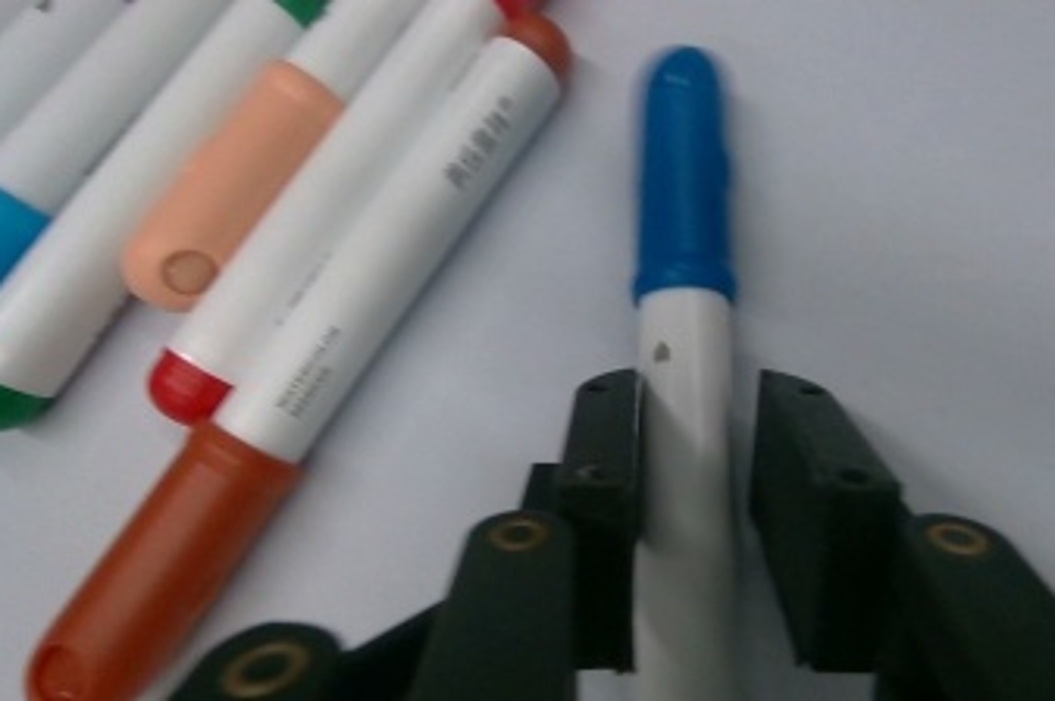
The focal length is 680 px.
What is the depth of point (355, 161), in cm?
11.7
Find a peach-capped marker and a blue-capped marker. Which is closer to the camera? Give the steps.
Peach-capped marker: at (223, 195), depth: about 11.6 cm
Blue-capped marker: at (687, 336), depth: about 9.5 cm
Compare the depths: 9.5 < 11.6
Closer: blue-capped marker
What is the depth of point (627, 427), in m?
0.081
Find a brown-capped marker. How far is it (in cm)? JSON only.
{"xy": [154, 602], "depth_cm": 10.2}
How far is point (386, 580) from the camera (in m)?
0.113
